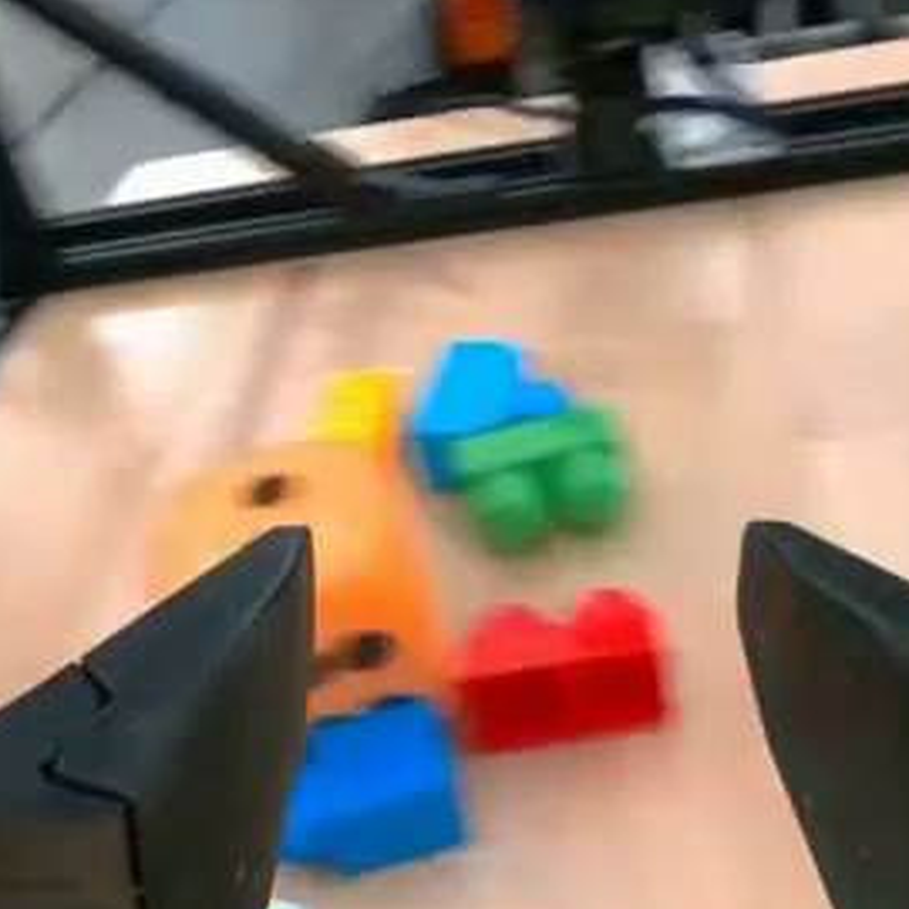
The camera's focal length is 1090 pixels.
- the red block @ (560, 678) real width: 38 millimeters
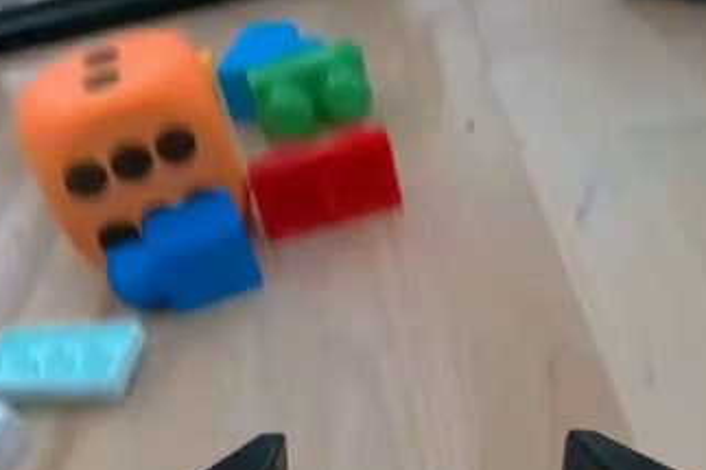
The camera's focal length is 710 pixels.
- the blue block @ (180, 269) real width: 59 millimeters
